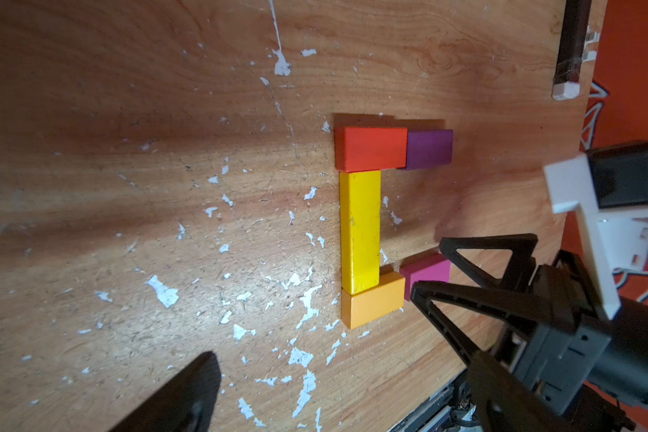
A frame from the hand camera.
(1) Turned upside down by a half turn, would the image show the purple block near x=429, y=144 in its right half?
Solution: No.
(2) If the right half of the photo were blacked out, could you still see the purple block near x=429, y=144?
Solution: No.
